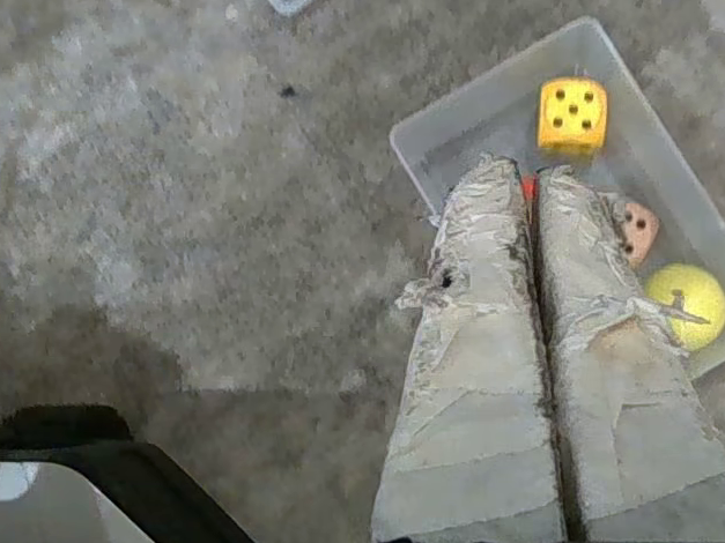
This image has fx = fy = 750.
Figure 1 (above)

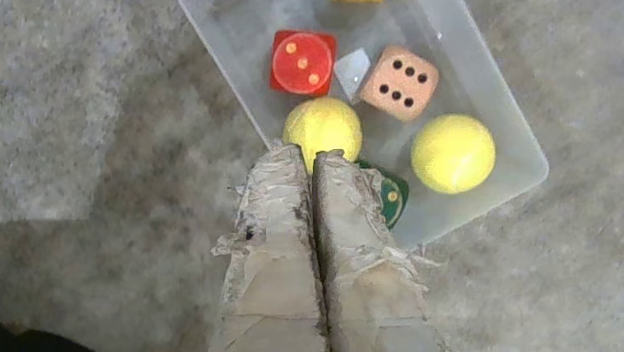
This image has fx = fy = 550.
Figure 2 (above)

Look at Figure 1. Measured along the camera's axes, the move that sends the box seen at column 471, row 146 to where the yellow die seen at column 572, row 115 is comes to 3.1 inches right, 0.6 inches up and 2.2 inches back.
